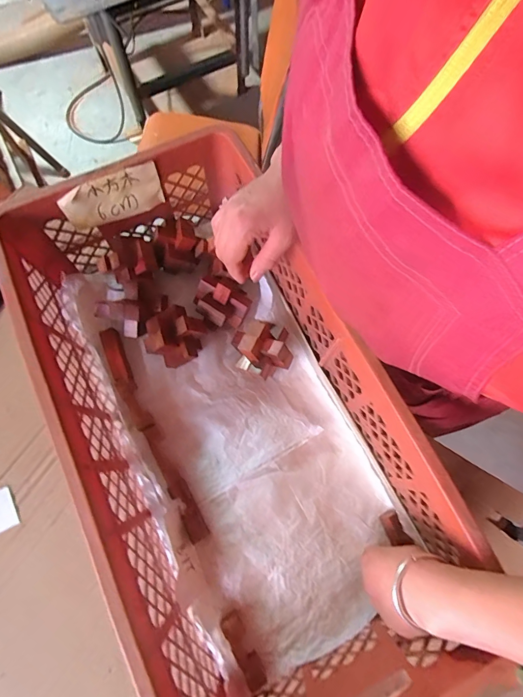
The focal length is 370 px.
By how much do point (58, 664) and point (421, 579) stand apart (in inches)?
18.34

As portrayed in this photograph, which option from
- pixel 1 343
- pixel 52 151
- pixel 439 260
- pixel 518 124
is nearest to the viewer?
pixel 518 124

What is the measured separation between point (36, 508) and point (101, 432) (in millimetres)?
184

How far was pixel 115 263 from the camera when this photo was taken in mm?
534

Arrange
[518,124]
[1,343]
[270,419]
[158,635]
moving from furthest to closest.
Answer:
[1,343]
[270,419]
[158,635]
[518,124]

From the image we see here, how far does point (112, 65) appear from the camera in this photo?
4.740ft

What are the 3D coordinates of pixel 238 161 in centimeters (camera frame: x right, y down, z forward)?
(-3.0, -24.2, 48.2)

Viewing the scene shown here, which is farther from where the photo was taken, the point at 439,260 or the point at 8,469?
the point at 8,469

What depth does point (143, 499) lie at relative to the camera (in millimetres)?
477

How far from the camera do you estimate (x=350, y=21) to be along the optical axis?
0.674 ft

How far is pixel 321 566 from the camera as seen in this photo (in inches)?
18.87

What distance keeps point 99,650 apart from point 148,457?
0.814 ft

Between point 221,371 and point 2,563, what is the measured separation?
1.274 feet

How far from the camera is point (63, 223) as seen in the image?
49.4 cm

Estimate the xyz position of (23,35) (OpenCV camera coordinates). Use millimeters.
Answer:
(-1177, -1550, 1844)

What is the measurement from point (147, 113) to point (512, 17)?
5.615 feet

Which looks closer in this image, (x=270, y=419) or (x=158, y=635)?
(x=158, y=635)

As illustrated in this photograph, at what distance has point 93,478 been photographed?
0.379 metres

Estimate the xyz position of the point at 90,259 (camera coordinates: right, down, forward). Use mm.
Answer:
(-264, -137, 576)

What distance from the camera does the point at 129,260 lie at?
557 mm

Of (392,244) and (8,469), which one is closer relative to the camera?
(392,244)

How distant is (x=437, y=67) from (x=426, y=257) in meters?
0.088

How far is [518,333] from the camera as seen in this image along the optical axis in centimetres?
18.1
